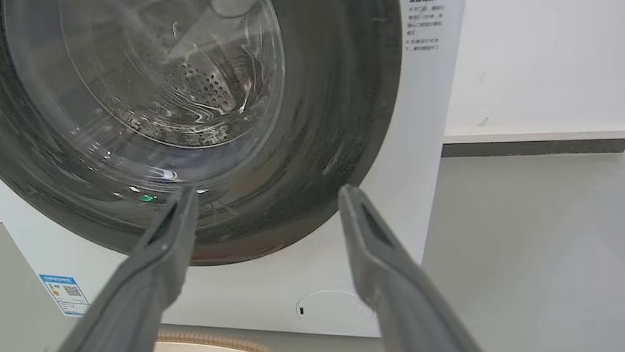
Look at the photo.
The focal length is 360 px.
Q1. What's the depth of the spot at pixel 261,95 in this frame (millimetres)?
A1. 382 millimetres

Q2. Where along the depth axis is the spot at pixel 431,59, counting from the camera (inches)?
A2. 14 inches

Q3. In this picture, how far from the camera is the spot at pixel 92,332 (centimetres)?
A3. 6 centimetres

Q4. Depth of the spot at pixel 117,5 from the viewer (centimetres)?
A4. 35 centimetres

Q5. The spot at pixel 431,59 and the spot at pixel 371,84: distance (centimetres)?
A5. 7 centimetres

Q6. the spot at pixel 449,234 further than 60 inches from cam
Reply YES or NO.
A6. NO

